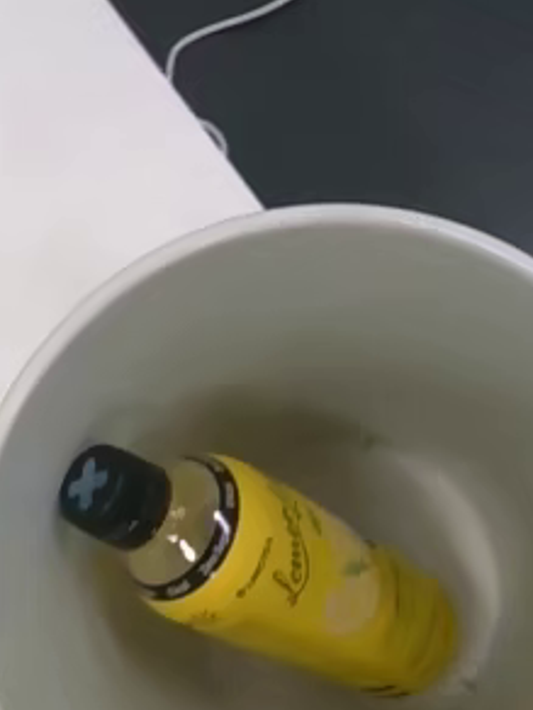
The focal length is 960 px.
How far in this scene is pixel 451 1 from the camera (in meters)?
1.430

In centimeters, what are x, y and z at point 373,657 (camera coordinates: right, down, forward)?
(4.5, 12.7, 39.1)

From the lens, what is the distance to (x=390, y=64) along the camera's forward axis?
1.413 m

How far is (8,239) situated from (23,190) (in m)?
0.030

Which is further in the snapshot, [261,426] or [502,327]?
[261,426]

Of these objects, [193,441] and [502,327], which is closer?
[502,327]

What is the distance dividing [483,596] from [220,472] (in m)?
0.192

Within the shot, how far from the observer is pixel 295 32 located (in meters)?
1.444

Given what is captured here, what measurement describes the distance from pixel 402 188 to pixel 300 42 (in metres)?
0.273

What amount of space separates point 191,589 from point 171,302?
0.312ft

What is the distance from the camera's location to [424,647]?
421mm

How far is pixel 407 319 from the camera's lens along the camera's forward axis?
1.112 feet

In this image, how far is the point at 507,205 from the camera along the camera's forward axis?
1.333 m

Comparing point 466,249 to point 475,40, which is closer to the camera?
point 466,249

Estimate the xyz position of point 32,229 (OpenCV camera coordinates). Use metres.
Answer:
(-0.134, -0.071, 0.557)

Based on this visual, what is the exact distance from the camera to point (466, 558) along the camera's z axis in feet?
1.541

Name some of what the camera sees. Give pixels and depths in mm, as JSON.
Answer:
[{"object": "plastic bottle", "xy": [266, 570], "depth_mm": 327}, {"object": "gray bin", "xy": [3, 657], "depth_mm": 273}]

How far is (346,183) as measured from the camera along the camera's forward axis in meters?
1.368
